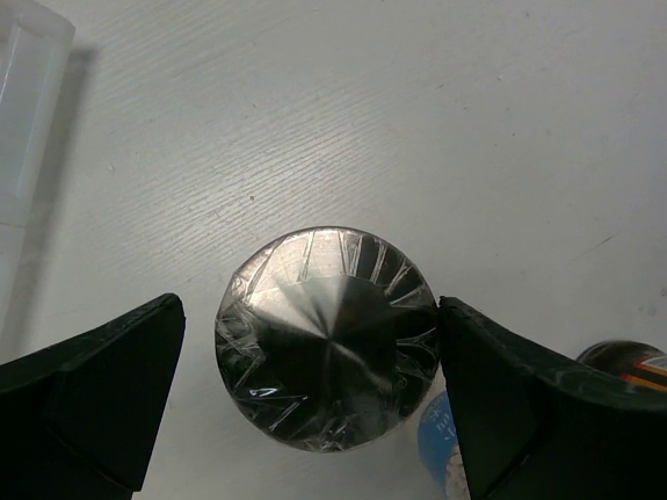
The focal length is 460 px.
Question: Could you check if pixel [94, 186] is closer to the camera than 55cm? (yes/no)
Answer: yes

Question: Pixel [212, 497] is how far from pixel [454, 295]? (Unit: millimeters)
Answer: 198mm

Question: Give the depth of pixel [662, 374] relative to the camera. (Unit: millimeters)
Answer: 236mm

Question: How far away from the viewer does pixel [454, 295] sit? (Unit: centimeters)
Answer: 29.4cm

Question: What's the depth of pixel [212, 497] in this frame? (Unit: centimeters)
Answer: 27.8cm

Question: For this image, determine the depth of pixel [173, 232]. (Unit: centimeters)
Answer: 28.2cm

